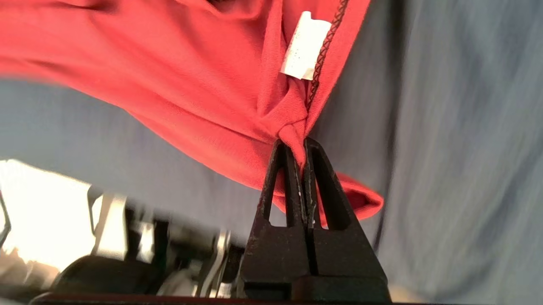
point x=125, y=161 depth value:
210 mm
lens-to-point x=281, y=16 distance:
120 mm
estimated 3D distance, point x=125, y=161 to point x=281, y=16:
163 mm
